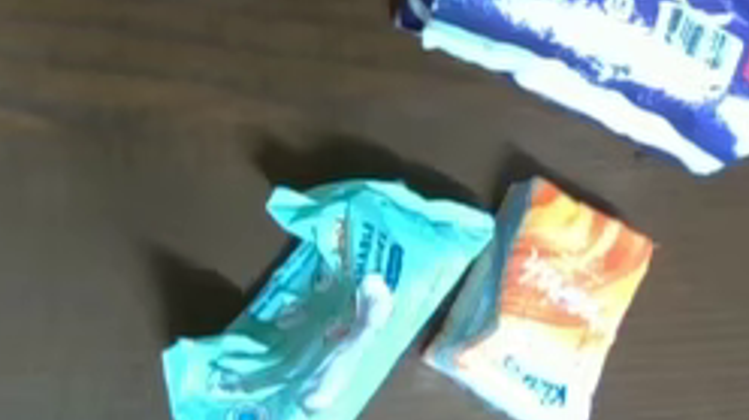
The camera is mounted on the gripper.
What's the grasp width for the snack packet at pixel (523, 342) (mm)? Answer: It measures about 52 millimeters.
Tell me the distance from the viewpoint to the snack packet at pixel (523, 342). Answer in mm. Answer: That's 318 millimeters.
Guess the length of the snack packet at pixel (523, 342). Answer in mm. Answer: Best guess, 75 millimeters.
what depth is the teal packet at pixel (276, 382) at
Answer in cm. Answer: 29.5 centimeters, roughly.
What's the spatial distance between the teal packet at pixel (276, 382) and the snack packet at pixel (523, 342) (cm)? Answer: About 8.1 centimeters, straight-line.
